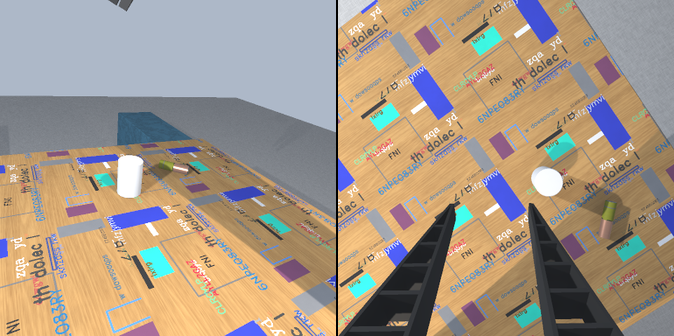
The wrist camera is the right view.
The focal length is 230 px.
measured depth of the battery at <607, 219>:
428 mm.
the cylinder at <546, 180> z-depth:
377 mm.
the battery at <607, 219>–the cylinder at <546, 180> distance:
152 mm.
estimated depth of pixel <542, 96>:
436 mm.
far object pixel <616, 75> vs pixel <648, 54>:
Pixel <648, 54>.
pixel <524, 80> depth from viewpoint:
435 mm.
